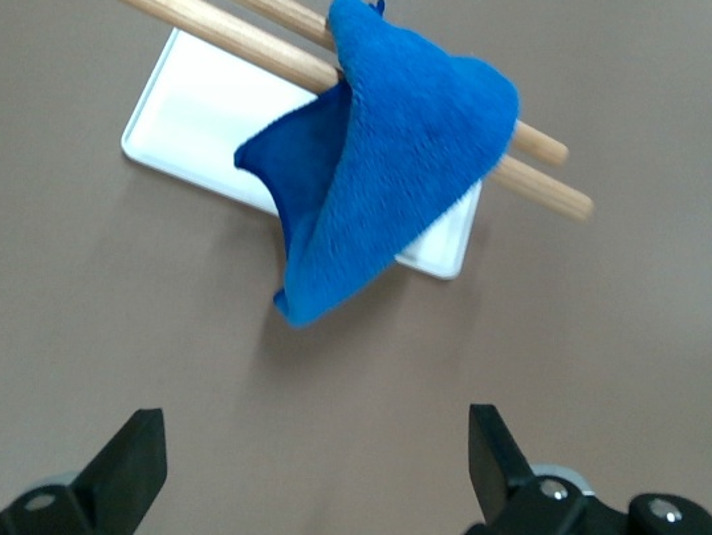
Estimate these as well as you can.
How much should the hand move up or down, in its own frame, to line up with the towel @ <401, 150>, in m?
Move the gripper 0.087 m up.
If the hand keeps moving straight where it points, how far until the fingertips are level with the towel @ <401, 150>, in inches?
About 1.9 in, forward only.
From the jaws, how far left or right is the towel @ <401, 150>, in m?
0.030 m right, roughly.
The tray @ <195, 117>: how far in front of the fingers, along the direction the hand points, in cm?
Around 18.1 cm to go.
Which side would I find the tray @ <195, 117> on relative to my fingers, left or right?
Going by the photo, left.
